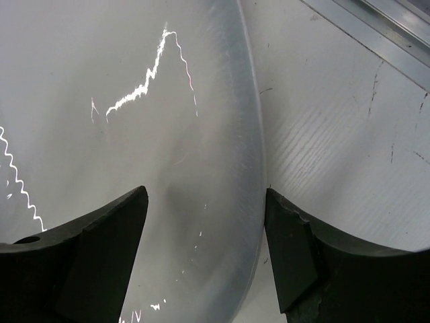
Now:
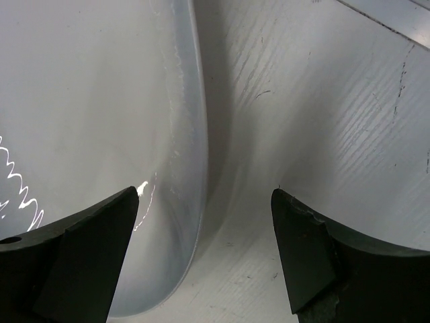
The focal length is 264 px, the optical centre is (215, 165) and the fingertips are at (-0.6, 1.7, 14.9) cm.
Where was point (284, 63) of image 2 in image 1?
[285, 66]
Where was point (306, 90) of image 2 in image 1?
[302, 90]
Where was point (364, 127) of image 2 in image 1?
[346, 123]
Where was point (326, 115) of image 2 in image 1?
[317, 112]
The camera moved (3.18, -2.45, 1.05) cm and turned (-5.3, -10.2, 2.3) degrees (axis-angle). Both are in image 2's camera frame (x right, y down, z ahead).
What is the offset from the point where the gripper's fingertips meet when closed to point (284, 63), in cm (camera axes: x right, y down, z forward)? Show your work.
Same point in image 1: (285, 66)
Lens distortion: small
Corrected for the turn = (285, 66) rotated by (5.3, 10.2, -2.3) degrees = (338, 25)
Disparity in x = 338 - 284 = 54 px
Pixels from centre = 338 - 215 = 123 px
Depth = (focal length · move right - pixels from centre · move ahead) / disparity = (264 · 3.18 - 123 · 1.05) / 54 = (839.52 - 129.15) / 54 = 710.37 / 54 = 13.2 cm
Right of the camera = (x - centre x) · depth / focal length = (284 - 215) · 13.2 / 264 = 3.4 cm
Down from the camera = (y - centre y) · depth / focal length = (63 - 165) · 13.2 / 264 = -5.1 cm
From the fingertips = (right, down, depth) - fingertips = (3.4, -5.1, 13.2) - (-0.6, 1.7, 14.9) = (4.0, -6.8, -1.7) cm
Would the fingertips close on that exact spot? no
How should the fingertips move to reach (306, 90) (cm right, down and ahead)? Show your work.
Same point in image 1: (302, 90)
Lens distortion: small
Corrected for the turn = (302, 90) rotated by (5.3, 10.2, -2.3) degrees = (358, 51)
Disparity in x = 358 - 306 = 52 px
Pixels from centre = 358 - 215 = 143 px
Depth = (focal length · move right - pixels from centre · move ahead) / disparity = (264 · 3.18 - 143 · 1.05) / 52 = (839.52 - 150.15) / 52 = 689.37 / 52 = 13.3 cm
Right of the camera = (x - centre x) · depth / focal length = (306 - 215) · 13.3 / 264 = 4.6 cm
Down from the camera = (y - centre y) · depth / focal length = (90 - 165) · 13.3 / 264 = -3.8 cm
From the fingertips = (right, down, depth) - fingertips = (4.6, -3.8, 13.3) - (-0.6, 1.7, 14.9) = (5.2, -5.5, -1.6) cm
Would the fingertips close on that exact spot? no
